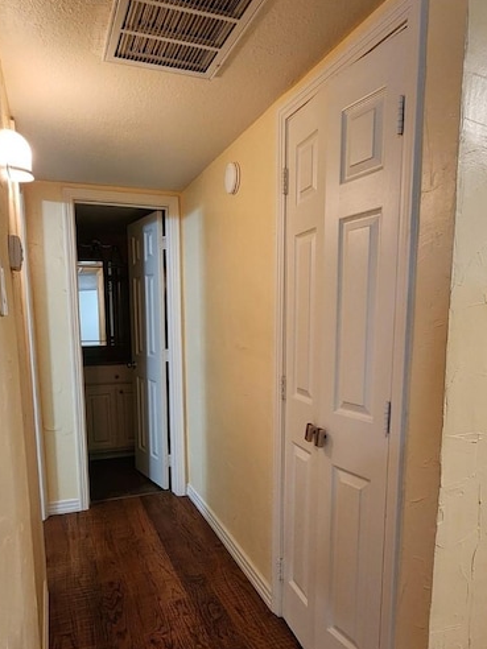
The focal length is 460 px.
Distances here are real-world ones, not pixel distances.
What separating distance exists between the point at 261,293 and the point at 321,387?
2.10 feet

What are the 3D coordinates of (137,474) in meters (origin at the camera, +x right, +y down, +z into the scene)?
(-0.92, 1.32, 3.79)

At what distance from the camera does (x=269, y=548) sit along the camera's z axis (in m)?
1.98

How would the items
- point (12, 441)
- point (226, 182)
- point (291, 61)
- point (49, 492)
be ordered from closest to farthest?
point (12, 441), point (291, 61), point (226, 182), point (49, 492)

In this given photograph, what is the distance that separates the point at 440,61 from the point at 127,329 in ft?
11.5

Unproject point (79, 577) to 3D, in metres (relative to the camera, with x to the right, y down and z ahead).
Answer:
(-0.86, 1.32, 2.17)

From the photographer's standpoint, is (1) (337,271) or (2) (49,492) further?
(2) (49,492)

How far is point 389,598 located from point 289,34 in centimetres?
171

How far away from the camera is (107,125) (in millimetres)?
2162

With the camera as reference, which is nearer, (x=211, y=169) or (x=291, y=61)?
(x=291, y=61)

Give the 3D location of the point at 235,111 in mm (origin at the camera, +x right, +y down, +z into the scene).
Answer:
(-41, -855, 2069)

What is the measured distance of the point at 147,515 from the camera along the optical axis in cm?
293

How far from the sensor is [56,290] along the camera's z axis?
2.97 meters

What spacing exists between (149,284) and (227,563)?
207cm

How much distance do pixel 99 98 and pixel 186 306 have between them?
1553mm

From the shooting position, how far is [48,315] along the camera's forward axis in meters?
2.94

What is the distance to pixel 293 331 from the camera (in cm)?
184

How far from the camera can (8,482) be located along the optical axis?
94 cm

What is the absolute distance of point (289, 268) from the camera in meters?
1.87

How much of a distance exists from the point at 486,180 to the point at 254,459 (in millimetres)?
1516

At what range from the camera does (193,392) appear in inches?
125

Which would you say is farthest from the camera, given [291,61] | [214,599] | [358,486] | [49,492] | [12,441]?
[49,492]

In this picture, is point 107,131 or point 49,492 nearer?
point 107,131
